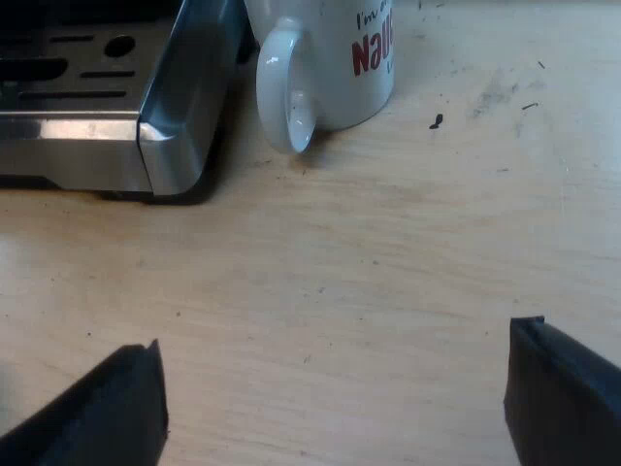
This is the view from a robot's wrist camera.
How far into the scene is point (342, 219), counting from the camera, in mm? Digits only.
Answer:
336
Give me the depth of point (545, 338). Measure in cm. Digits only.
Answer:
9.6
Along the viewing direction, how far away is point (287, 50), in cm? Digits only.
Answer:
29.7
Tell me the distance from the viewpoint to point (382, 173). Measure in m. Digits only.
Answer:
0.350
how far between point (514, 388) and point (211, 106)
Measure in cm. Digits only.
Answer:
28.5
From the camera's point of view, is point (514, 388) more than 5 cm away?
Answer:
Yes.
